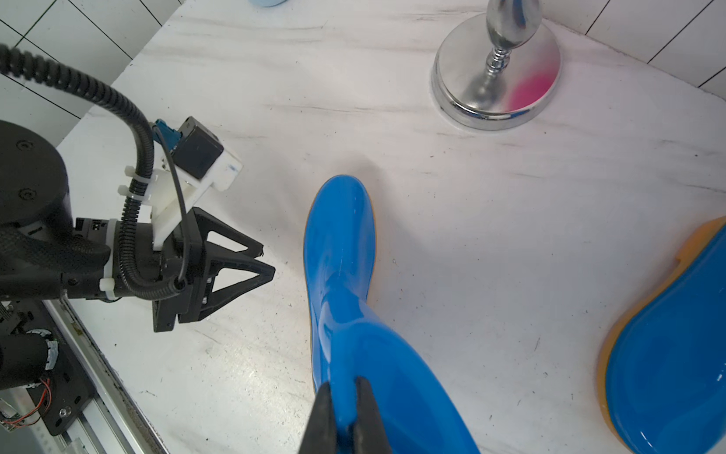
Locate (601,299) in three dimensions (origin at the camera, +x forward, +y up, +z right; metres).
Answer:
(0.326, -0.072, 0.250)

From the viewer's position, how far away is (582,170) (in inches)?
14.15

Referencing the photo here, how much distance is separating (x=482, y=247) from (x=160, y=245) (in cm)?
32.3

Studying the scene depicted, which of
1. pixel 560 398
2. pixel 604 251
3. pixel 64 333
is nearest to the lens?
pixel 560 398

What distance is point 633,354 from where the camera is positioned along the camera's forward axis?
28.5cm

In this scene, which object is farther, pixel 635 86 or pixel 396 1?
pixel 396 1

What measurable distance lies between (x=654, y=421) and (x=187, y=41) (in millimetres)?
731

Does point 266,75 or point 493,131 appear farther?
point 266,75

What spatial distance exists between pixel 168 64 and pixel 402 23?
1.254ft

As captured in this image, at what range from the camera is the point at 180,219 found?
0.716 ft

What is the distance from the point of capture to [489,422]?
0.308 metres

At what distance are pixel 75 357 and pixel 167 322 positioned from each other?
0.294 m

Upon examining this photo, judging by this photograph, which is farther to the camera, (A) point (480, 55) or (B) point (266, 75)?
(B) point (266, 75)

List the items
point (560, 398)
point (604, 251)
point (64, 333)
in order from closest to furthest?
point (560, 398) < point (604, 251) < point (64, 333)

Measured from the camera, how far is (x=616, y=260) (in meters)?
0.333

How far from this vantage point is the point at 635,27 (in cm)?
36.8

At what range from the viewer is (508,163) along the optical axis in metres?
0.371

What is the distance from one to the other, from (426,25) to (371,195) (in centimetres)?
25.1

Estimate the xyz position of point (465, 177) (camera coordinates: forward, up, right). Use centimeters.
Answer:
(37.3, 5.7, 12.5)

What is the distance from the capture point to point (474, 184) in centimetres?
37.0

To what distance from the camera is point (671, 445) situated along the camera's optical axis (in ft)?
0.839

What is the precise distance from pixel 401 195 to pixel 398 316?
0.138m

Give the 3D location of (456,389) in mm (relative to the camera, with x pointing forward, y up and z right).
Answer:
(319, -162, 99)
